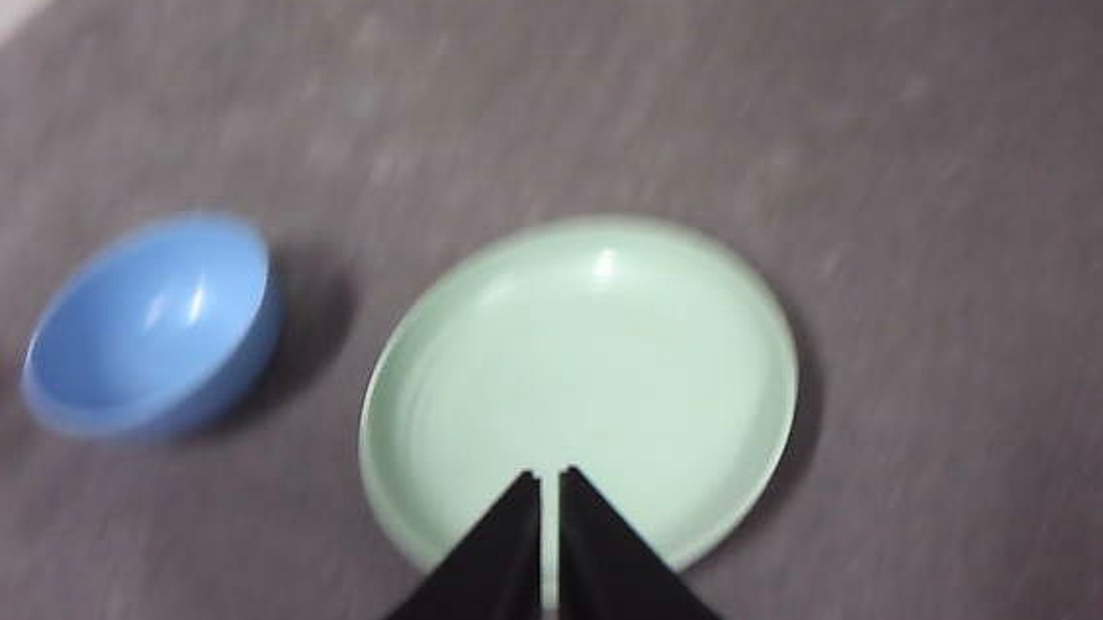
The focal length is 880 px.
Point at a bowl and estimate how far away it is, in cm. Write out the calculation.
Position in the image: (155, 325)
Edges: (36, 326), (278, 326)
Apparent span = 278 − 36 = 242 px
True span ≈ 13.0 cm
Distance from the camera = focal length × true span / apparent span = 880 × 13.0 / 242 = 47.3 cm
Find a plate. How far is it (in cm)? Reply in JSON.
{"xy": [579, 388], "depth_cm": 42.4}
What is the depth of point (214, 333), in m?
0.506
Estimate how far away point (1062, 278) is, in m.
0.400
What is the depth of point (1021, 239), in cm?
41.8
